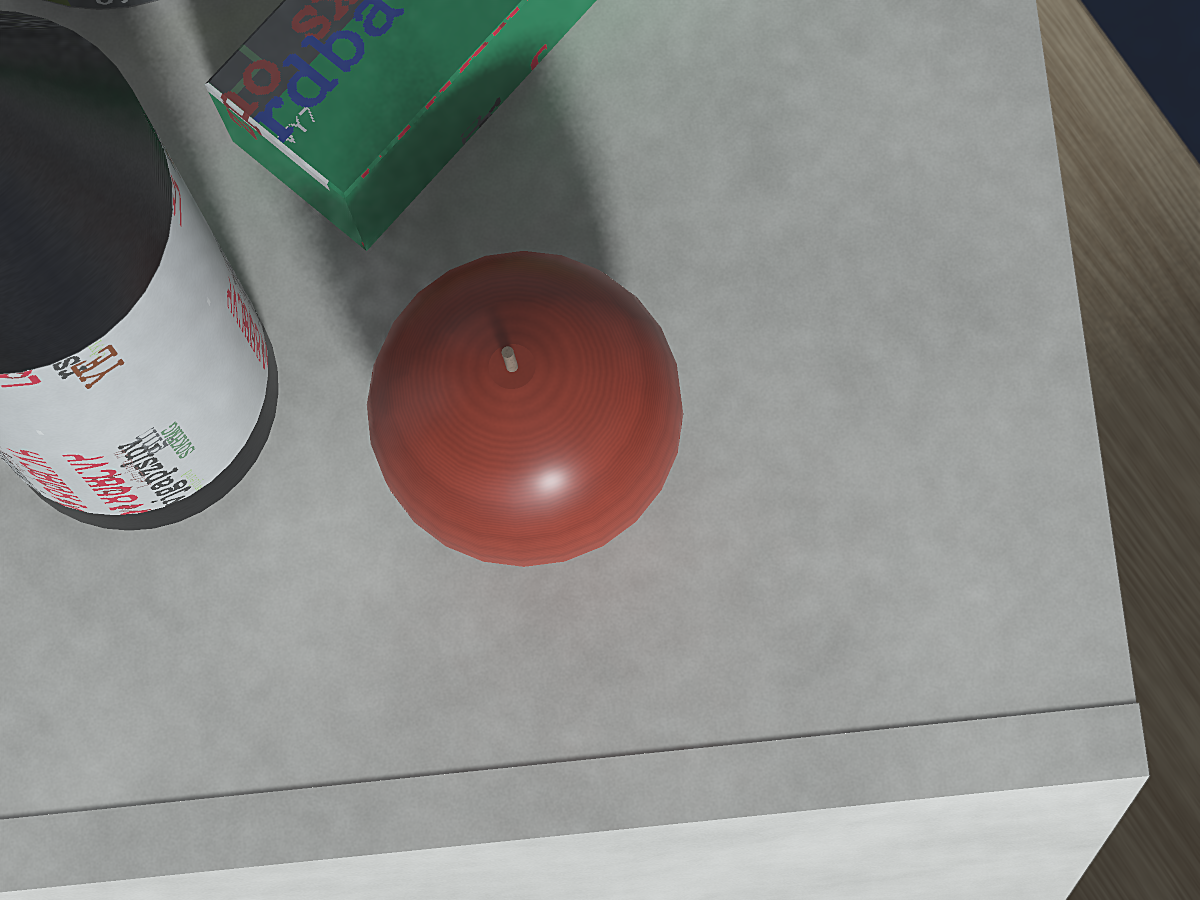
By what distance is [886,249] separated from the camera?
2.323 feet

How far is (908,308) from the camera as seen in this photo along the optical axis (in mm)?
704

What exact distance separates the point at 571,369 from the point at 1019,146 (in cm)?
14.0

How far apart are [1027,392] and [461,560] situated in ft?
0.448

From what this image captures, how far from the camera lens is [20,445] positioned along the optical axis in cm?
63.5

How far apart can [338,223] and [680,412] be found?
104mm

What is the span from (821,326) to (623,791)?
119 mm

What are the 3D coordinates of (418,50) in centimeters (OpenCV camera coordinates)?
(-4.2, -9.1, 68.9)

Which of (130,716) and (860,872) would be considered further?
(860,872)

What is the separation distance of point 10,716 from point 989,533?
0.228 m

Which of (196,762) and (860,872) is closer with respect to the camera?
(196,762)

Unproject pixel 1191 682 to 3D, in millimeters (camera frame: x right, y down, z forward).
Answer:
(242, 95, 1233)

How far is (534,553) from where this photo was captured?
25.78 inches

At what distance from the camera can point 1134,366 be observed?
1271mm

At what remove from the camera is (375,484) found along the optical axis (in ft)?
2.298

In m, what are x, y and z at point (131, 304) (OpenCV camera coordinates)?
(-0.091, -0.028, 0.582)

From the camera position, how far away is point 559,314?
643 millimetres

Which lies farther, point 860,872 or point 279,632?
point 860,872

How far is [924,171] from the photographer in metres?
0.713

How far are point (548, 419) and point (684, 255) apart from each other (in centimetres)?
9.0

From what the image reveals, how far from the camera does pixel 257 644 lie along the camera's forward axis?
0.692m
